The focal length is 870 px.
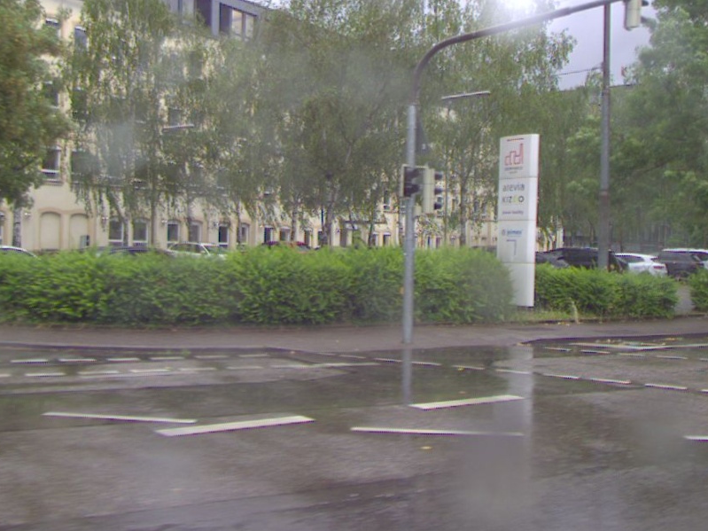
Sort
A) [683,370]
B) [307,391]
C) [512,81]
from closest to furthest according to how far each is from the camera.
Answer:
[683,370] → [307,391] → [512,81]

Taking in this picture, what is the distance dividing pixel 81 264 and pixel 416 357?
7.18 meters

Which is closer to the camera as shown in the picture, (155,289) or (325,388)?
(155,289)

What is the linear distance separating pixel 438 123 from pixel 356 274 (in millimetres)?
14990

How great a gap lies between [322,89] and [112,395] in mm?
15057

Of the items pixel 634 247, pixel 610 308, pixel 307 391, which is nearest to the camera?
pixel 307 391

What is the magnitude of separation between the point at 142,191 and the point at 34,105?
24.0 metres

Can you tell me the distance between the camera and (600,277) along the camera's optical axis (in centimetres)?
2178

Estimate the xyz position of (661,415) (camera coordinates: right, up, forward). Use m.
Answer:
(2.93, -1.38, 8.60)

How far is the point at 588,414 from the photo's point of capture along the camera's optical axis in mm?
8601

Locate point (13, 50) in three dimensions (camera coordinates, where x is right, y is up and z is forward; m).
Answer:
(-7.55, 4.59, 18.86)

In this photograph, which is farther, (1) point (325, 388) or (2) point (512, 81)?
(2) point (512, 81)

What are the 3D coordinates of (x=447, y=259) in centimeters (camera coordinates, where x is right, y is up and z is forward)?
(204, 14, 1946)

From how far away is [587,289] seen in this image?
21.6m

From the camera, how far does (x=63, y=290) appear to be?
1573 cm

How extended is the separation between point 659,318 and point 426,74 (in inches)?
386

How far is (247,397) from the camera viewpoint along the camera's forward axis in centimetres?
1633

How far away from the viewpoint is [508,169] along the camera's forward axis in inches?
852

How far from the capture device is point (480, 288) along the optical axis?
19391mm

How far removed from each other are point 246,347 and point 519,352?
918 centimetres

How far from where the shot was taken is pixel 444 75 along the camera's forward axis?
31.6m

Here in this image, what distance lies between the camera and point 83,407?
51.3 ft

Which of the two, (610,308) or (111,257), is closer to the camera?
(111,257)
